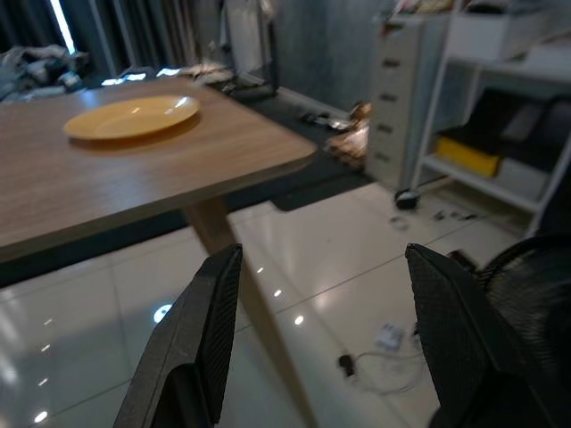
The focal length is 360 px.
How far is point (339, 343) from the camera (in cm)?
104.2
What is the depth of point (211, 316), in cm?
7.7
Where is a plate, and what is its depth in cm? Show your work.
Position in the image: (134, 118)
Endpoints: (64, 130), (198, 106)
Size in pixels = √((198 − 64)² + (130 − 106)²) = 136 px
True size ≈ 20.6 cm
Distance from the camera = focal length × true size ÷ size in pixels = 360 × 20.6 ÷ 136 = 54.5 cm
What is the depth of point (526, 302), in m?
0.50
